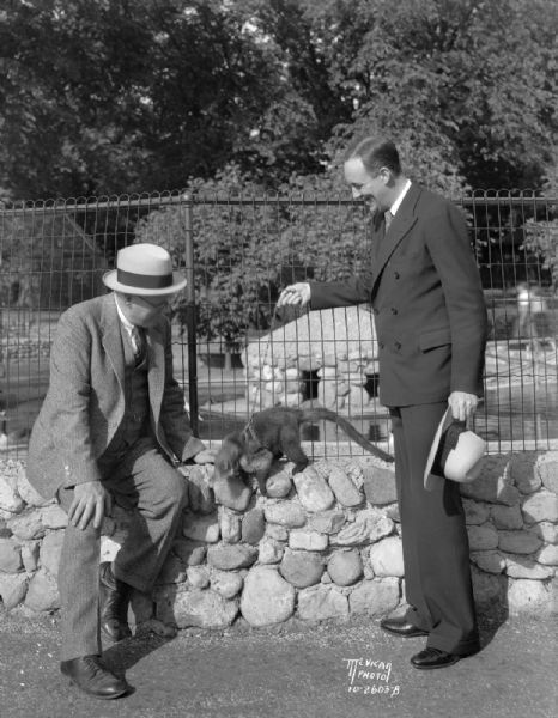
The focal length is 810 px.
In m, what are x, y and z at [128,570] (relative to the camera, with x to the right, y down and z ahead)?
(-0.77, 1.08, 4.13)

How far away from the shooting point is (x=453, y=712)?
3336mm

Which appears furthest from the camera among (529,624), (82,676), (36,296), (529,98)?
(529,98)

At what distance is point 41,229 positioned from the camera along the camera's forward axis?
5.46m

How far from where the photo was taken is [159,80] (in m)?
23.4

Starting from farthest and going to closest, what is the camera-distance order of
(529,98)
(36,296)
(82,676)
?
1. (529,98)
2. (36,296)
3. (82,676)

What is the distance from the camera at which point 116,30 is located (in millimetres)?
21922

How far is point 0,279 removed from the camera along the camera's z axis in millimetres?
5777

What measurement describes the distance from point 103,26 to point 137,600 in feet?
66.2

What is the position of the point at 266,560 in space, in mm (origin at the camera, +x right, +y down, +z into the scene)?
(-69, 1113, 4449)

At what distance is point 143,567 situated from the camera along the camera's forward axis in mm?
4133

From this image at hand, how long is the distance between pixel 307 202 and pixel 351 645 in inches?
101

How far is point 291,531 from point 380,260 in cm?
159

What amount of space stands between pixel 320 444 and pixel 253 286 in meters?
1.69

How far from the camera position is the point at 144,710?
11.2 feet

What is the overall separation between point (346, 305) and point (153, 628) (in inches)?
78.8

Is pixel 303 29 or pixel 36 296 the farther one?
pixel 303 29

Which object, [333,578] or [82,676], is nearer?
[82,676]

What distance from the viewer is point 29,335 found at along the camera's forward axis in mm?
6160

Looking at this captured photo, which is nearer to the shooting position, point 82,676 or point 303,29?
point 82,676

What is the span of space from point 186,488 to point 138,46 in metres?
21.0

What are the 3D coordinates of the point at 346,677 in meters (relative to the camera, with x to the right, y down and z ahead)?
(0.31, 1.46, 3.69)

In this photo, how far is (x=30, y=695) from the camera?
11.7 ft
